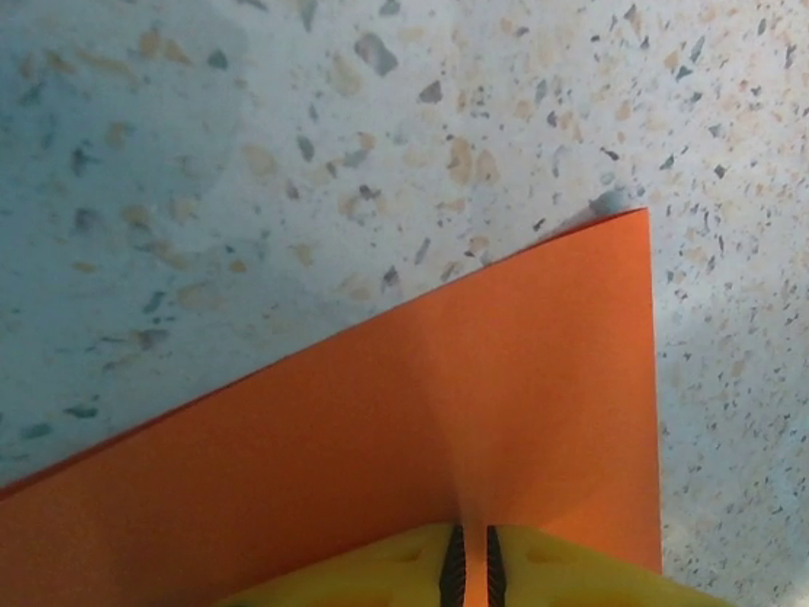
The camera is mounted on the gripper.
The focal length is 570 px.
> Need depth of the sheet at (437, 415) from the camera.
8.1 cm
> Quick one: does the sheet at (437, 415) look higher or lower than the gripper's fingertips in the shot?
higher
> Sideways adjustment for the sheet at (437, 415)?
left by 0.5 cm
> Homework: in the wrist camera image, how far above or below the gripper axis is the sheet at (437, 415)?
up by 2.7 cm
